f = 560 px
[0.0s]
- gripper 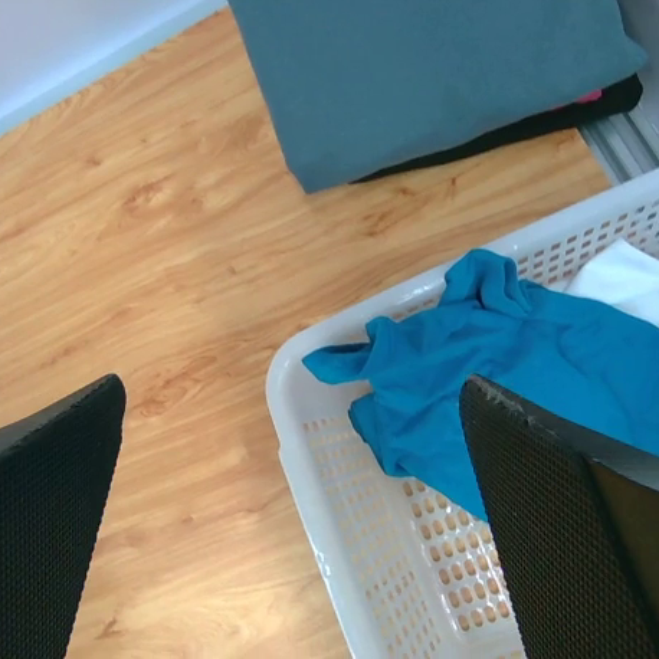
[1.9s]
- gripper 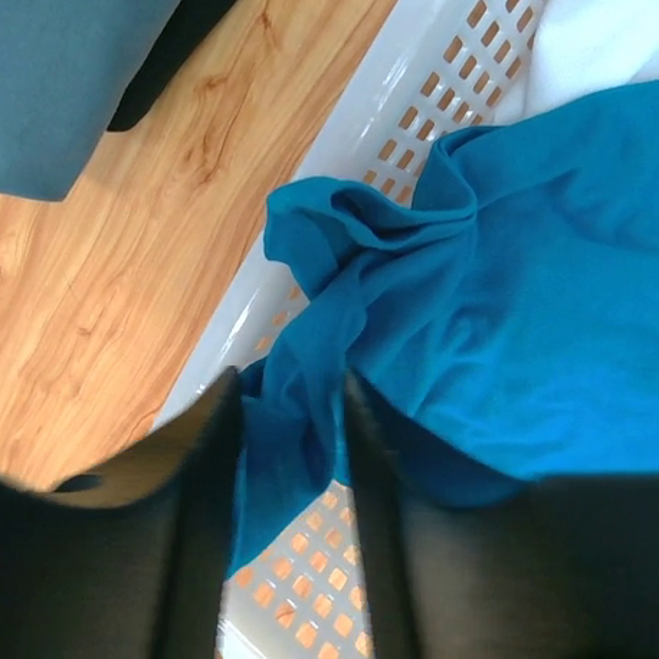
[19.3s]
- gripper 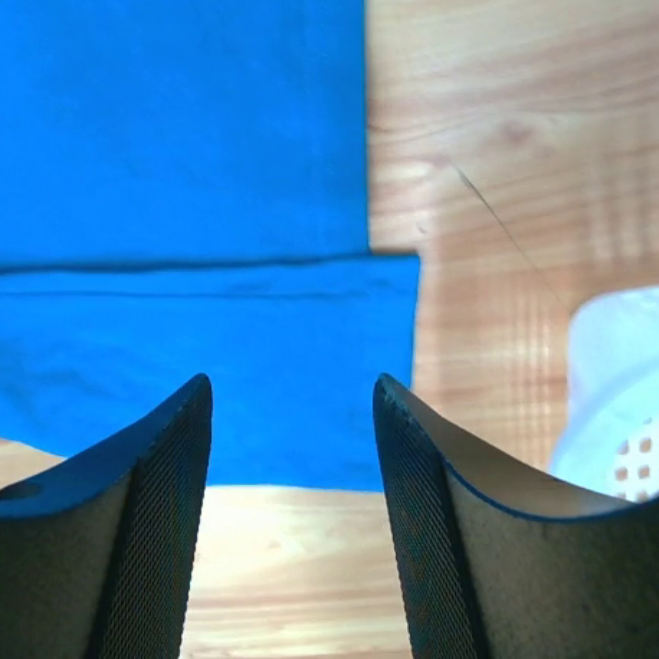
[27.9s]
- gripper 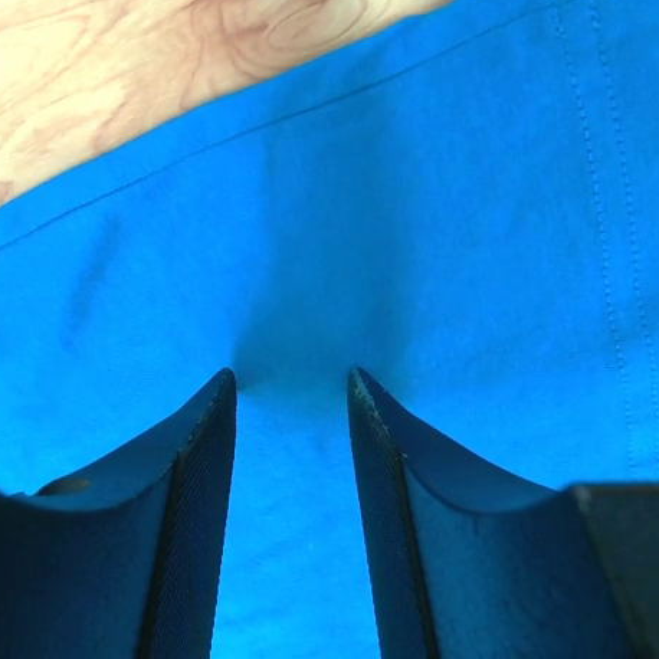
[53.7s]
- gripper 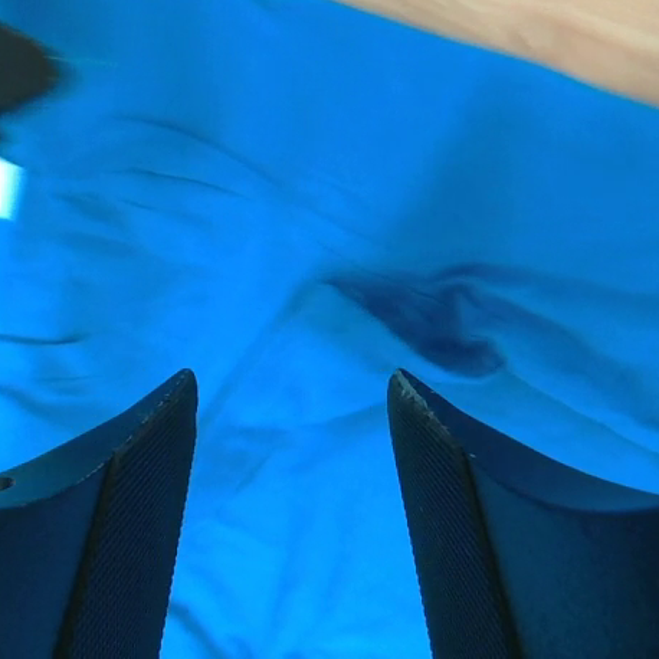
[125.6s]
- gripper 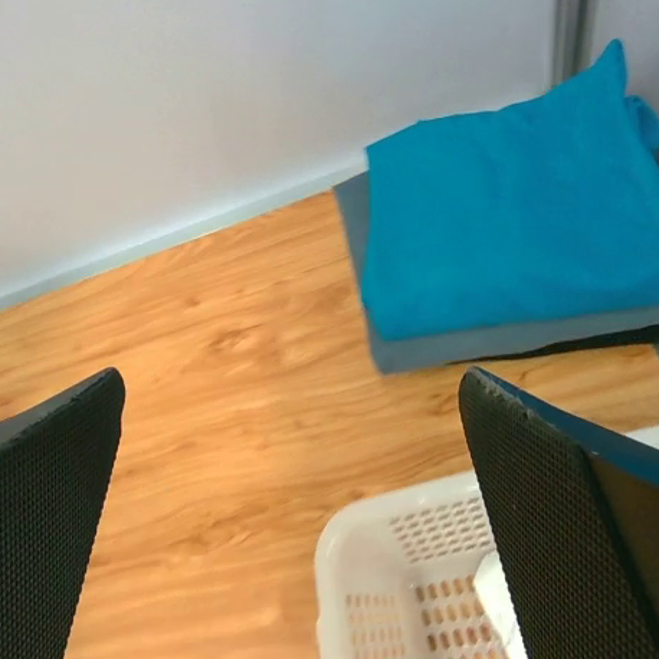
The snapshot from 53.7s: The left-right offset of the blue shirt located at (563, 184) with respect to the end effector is 0.082m to the right.
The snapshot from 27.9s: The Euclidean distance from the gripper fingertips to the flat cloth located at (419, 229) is 0.052m.
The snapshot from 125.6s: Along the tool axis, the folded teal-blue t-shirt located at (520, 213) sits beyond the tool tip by 0.240m.
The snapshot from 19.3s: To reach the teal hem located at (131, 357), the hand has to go left.
